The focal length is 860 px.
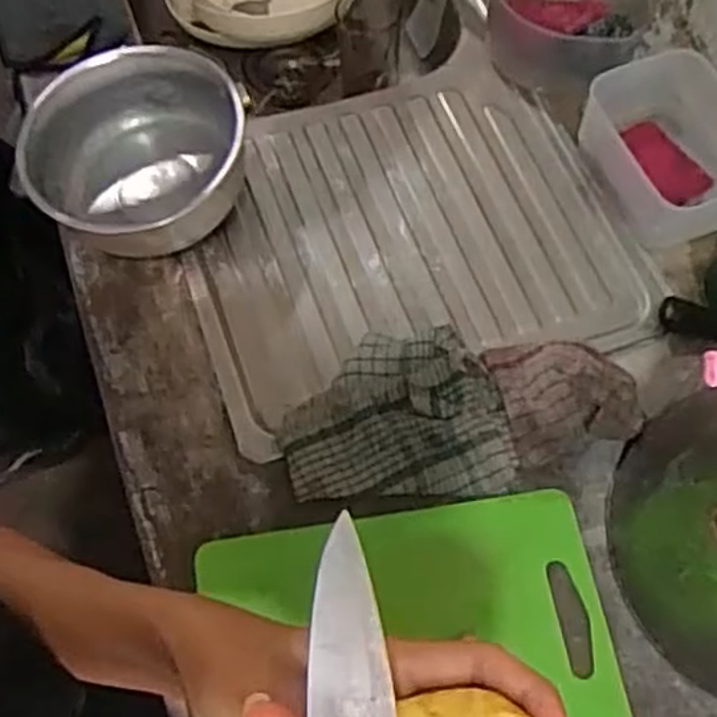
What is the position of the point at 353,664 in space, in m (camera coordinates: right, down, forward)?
(-0.002, 0.100, 0.277)

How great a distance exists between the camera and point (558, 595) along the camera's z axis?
0.64 m

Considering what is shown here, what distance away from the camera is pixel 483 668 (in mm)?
311

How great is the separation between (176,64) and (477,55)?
0.30 m

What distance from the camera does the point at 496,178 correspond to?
2.754 feet

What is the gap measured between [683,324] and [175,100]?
0.49m

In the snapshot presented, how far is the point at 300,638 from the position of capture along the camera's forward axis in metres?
0.33

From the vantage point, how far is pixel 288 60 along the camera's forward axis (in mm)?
1027

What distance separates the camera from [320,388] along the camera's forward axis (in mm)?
700

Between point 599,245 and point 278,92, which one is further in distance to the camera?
point 278,92

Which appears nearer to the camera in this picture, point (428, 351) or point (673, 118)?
point (428, 351)

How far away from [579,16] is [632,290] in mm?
283

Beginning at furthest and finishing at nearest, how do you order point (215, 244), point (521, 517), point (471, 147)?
point (471, 147), point (215, 244), point (521, 517)

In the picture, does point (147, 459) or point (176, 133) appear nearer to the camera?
point (147, 459)

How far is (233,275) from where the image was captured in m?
0.76

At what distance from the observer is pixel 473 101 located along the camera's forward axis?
2.824 ft

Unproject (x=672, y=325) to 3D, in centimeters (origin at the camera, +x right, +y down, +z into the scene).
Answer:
(27.1, -2.8, 73.4)

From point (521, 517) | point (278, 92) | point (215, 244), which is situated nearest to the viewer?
point (521, 517)

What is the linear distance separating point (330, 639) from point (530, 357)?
44.0cm

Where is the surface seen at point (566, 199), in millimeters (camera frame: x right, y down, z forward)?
(200, -152, 823)

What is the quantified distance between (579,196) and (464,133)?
0.13 m

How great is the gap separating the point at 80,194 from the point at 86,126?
6.1 cm

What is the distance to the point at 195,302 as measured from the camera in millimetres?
734
